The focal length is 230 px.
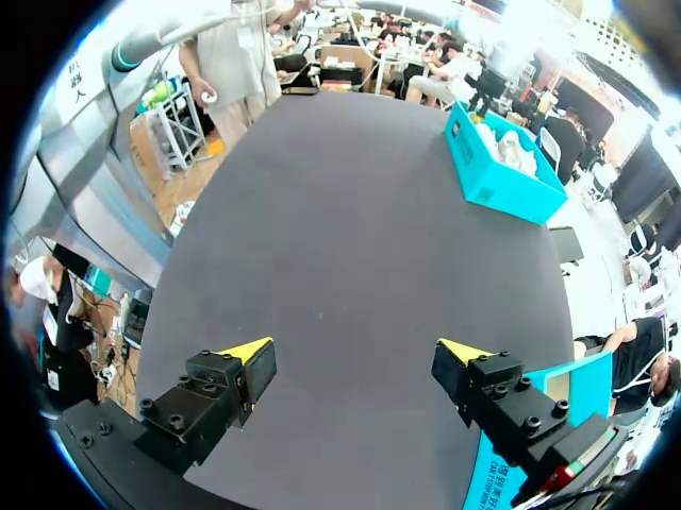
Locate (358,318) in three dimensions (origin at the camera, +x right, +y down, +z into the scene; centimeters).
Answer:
(0.3, 8.9, 34.4)

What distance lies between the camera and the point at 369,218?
435 mm

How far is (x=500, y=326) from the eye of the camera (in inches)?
13.96

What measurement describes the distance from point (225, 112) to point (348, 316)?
103.4 cm

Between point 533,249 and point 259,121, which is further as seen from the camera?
point 259,121

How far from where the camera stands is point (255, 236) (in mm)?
393

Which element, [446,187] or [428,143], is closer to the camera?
[446,187]

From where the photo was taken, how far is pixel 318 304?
34.8 centimetres

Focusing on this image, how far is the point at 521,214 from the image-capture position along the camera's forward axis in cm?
48.4

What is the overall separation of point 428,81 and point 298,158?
214.5 centimetres

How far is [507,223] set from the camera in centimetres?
48.0

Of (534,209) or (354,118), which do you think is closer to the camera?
(534,209)

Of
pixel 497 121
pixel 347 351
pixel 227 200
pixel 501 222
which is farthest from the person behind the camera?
pixel 497 121

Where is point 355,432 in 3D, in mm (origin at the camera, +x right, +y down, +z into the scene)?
(-1, 254, 260)

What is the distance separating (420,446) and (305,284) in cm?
33.3

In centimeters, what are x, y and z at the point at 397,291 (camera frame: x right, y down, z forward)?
(6.9, 5.1, 37.0)

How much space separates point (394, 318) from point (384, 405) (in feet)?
0.465

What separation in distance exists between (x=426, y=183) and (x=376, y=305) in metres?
0.331

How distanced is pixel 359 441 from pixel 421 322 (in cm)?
21.9

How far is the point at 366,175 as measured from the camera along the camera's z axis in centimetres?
49.3

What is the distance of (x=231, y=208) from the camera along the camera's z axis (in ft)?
1.370

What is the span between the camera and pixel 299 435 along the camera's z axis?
24.9 centimetres

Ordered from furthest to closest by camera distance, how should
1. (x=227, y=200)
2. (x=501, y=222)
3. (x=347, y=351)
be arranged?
1. (x=501, y=222)
2. (x=227, y=200)
3. (x=347, y=351)
